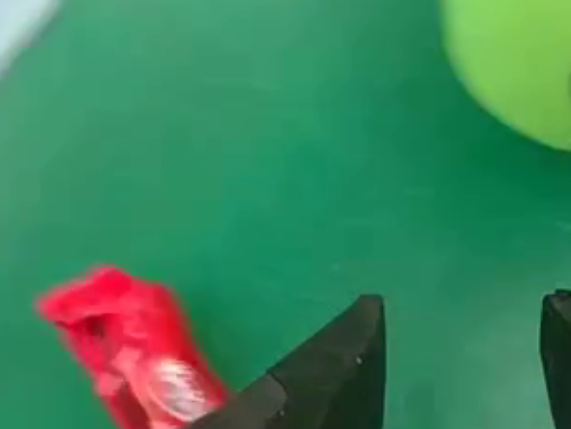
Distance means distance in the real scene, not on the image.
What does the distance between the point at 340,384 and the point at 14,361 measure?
16.1cm

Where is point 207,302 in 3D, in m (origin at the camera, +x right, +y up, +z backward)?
(-0.023, -0.028, -0.203)

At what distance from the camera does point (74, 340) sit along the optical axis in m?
0.186

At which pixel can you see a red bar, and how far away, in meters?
(137, 354), 0.179 meters

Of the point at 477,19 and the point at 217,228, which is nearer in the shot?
the point at 477,19

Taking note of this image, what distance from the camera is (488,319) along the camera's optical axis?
185 mm

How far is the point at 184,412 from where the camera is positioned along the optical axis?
0.559ft

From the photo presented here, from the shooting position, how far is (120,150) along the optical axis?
230 millimetres

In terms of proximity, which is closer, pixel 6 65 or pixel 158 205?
pixel 158 205

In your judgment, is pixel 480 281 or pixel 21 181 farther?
pixel 21 181

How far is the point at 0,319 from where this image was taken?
21.1 cm

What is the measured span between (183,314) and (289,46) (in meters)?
0.106

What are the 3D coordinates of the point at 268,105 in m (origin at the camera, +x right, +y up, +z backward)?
(-0.005, 0.040, -0.228)

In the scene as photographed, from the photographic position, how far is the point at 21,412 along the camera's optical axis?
19.9 centimetres

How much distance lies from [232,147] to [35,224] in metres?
0.069

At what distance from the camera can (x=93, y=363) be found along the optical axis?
0.183m

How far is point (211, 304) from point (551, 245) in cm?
11.1

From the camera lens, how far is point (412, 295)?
7.56 inches
